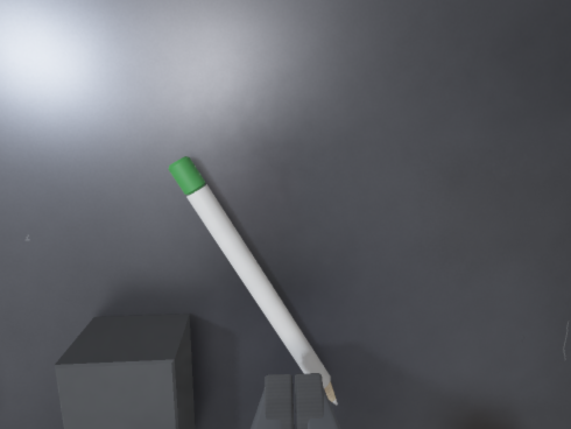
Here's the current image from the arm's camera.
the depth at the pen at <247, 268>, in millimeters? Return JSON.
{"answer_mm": 135}
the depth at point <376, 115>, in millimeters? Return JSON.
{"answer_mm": 134}
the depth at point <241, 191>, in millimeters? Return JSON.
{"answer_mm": 136}
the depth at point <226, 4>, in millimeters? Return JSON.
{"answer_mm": 120}
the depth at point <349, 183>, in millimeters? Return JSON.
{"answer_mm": 139}
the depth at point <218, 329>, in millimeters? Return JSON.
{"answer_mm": 149}
